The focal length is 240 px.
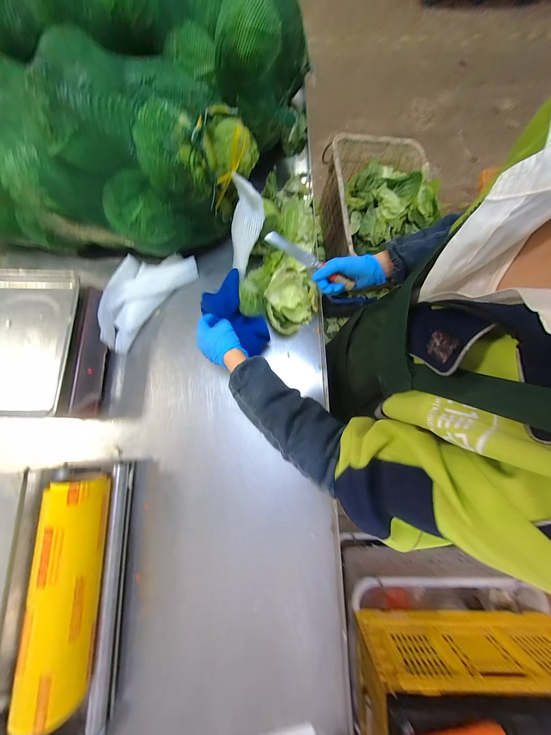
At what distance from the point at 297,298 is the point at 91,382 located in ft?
1.787

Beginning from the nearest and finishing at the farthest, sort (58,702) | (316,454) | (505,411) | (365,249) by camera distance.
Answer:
(505,411) → (316,454) → (58,702) → (365,249)

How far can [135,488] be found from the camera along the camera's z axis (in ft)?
1.851

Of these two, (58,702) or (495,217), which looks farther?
(58,702)

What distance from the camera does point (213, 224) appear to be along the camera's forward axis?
0.590 metres

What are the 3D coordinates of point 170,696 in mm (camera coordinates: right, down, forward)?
(-216, 678, 487)

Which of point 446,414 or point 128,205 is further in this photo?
point 128,205

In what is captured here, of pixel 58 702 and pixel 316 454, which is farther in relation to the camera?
pixel 58 702

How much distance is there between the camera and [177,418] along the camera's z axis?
59.6 centimetres

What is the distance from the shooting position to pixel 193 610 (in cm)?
52.8

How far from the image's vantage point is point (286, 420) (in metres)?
0.348

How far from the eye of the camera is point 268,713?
1.571 ft

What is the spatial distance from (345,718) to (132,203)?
3.618 feet

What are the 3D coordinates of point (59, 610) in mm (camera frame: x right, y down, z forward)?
(-373, 420, 408)

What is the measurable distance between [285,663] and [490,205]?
2.732 feet

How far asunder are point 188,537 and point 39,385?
481mm

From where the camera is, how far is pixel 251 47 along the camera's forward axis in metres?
0.473

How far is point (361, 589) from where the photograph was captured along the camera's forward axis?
2.470ft

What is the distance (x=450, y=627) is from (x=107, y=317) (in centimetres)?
131.1

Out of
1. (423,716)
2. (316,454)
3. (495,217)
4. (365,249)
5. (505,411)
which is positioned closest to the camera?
(505,411)

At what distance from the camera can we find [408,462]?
0.748 ft

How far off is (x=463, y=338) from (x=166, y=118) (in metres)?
0.565

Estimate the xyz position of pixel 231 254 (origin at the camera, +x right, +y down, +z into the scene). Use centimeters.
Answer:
(-12.9, -32.5, 68.3)
